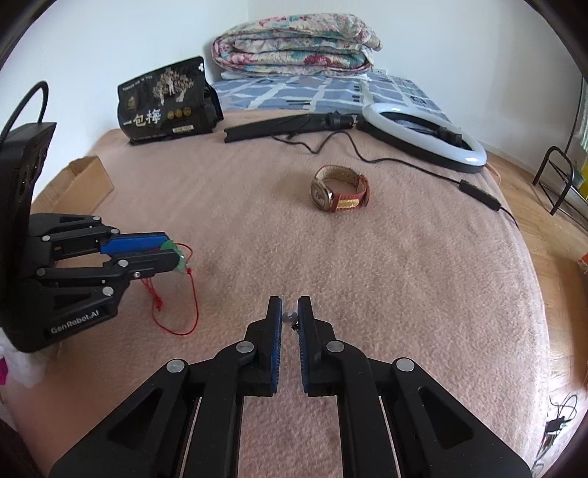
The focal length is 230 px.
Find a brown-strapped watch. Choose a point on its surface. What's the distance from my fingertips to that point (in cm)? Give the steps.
Where the fingertips would meet: at (291, 307), depth ≈ 12.9 cm
Brown-strapped watch: at (331, 201), depth ≈ 20.0 cm
Forward = object depth - fingertip depth = 20.0 - 12.9 = 7.1 cm
Right of the fingertips ≈ 3.7 cm
Down from the fingertips ≈ -7.5 cm
Distance = sqrt(forward^2 + right^2 + down^2) = sqrt(7.1^2 + 3.7^2 + (-7.5)^2) = 11.0 cm
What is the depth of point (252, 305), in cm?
15.3
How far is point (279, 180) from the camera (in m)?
0.245
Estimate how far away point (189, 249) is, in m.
0.187
